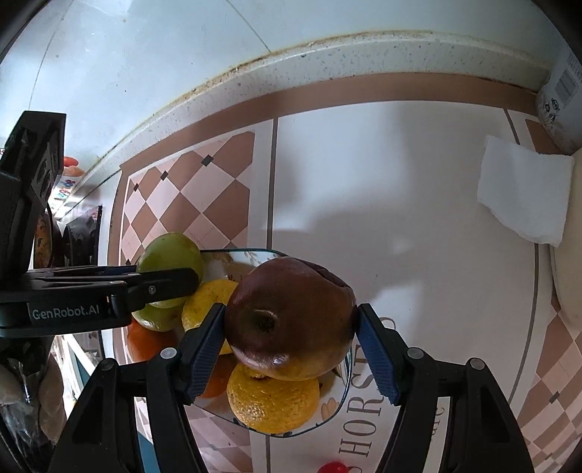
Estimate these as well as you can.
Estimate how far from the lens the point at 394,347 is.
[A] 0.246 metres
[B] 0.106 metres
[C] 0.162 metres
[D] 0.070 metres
[D] 0.070 metres
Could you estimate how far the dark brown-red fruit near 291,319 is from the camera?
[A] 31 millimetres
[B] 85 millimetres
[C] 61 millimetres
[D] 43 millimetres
[B] 85 millimetres
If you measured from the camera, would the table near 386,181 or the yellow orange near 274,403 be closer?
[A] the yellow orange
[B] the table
[A] the yellow orange
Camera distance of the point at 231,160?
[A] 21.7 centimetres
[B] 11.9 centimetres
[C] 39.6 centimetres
[A] 21.7 centimetres
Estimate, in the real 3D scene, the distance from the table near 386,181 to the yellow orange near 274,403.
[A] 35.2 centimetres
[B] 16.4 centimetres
[B] 16.4 centimetres
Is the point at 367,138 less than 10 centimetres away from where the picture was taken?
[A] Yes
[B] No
[B] No
